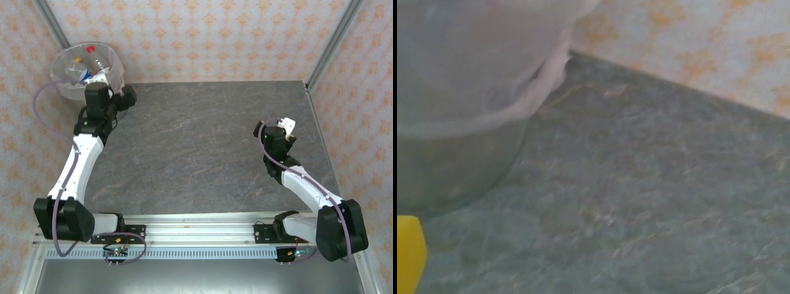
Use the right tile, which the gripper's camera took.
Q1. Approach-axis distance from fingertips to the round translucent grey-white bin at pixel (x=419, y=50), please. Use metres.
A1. 0.088 metres

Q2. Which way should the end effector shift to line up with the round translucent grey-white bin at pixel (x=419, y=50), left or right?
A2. Left

